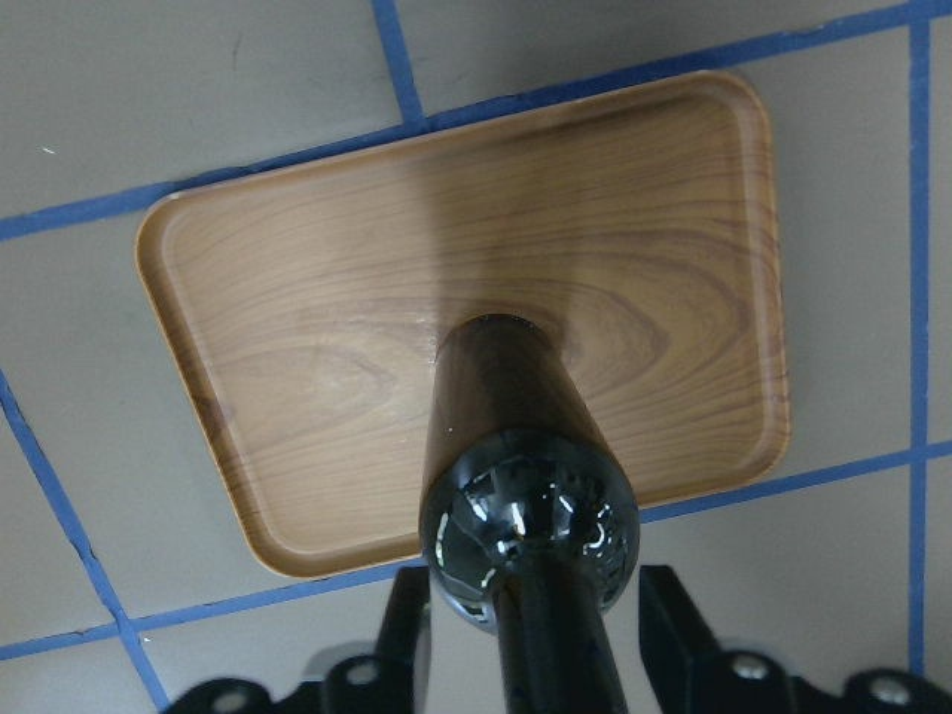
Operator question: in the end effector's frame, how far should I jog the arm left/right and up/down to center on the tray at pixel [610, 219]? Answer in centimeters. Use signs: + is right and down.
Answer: 5.1, -10.6
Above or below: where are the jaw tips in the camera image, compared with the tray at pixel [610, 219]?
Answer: below
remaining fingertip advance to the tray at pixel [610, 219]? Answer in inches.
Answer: 7.8
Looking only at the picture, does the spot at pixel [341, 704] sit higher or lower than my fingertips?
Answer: lower
